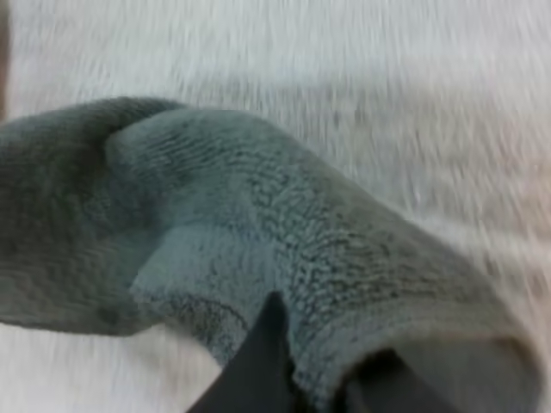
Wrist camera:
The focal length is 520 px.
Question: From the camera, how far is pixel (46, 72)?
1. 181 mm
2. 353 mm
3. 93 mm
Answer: 2

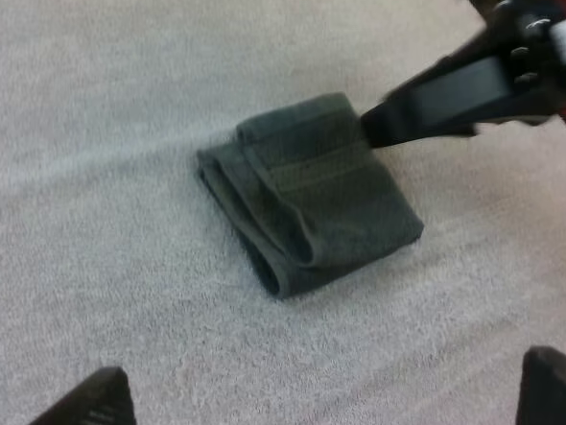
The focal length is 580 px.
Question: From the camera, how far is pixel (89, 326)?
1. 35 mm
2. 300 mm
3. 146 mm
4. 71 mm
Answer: 2

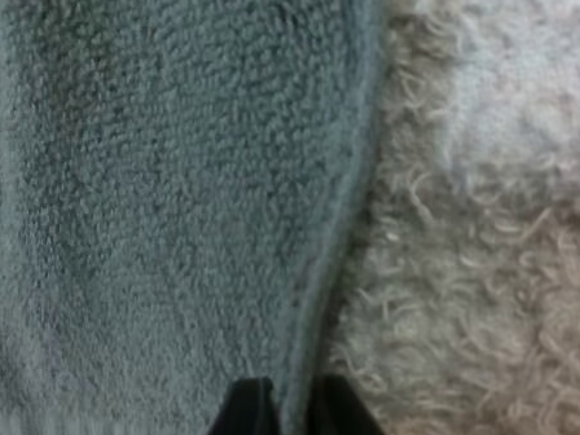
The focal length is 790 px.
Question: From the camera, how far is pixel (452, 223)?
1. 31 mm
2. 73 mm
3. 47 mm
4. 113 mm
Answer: 4

